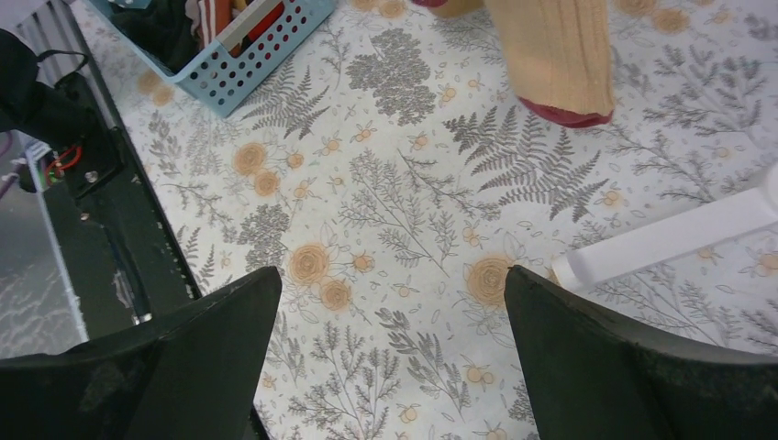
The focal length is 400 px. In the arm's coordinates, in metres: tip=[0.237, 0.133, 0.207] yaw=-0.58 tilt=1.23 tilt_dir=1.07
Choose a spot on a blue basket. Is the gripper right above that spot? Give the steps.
Blue basket: at (219, 77)
Where the gripper would land: (445, 326)
Error right in the image: about -0.221 m
Error up in the image: about 0.255 m
Image right, in the arm's axes = (cos(yaw), sin(yaw)) = (cos(-0.58), sin(-0.58)) = (0.836, -0.548)
Image up, in the arm's axes = (-sin(yaw), cos(yaw)) = (0.548, 0.836)
Move = error right * image right + error up * image up = -0.221 * (0.836, -0.548) + 0.255 * (0.548, 0.836) = (-0.045, 0.334) m
Goal = tip + move = (0.237, 0.133) + (-0.045, 0.334) = (0.192, 0.467) m
Distance to move = sqrt((-0.045)^2 + 0.334^2) = 0.337 m
Lined up (within 0.02 m)? 0.337 >= 0.02, so no
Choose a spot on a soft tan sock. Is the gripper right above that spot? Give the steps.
Soft tan sock: at (576, 80)
Where the gripper would land: (445, 326)
Error right in the image: about 0.100 m
Error up in the image: about 0.135 m
Image right, in the arm's axes = (cos(yaw), sin(yaw)) = (cos(-0.58), sin(-0.58)) = (0.836, -0.548)
Image up, in the arm's axes = (-sin(yaw), cos(yaw)) = (0.548, 0.836)
Move = error right * image right + error up * image up = 0.100 * (0.836, -0.548) + 0.135 * (0.548, 0.836) = (0.158, 0.058) m
Goal = tip + move = (0.237, 0.133) + (0.158, 0.058) = (0.395, 0.191) m
Distance to move = sqrt(0.158^2 + 0.058^2) = 0.168 m
Lined up (within 0.02 m)? 0.168 >= 0.02, so no
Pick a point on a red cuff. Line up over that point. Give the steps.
Red cuff: at (568, 123)
Where the gripper would land: (445, 326)
Error right in the image: about 0.120 m
Error up in the image: about 0.173 m
Image right, in the arm's axes = (cos(yaw), sin(yaw)) = (cos(-0.58), sin(-0.58)) = (0.836, -0.548)
Image up, in the arm's axes = (-sin(yaw), cos(yaw)) = (0.548, 0.836)
Move = error right * image right + error up * image up = 0.120 * (0.836, -0.548) + 0.173 * (0.548, 0.836) = (0.195, 0.079) m
Goal = tip + move = (0.237, 0.133) + (0.195, 0.079) = (0.432, 0.212) m
Distance to move = sqrt(0.195^2 + 0.079^2) = 0.210 m
Lined up already (within 0.02 m)? 0.210 >= 0.02, so no
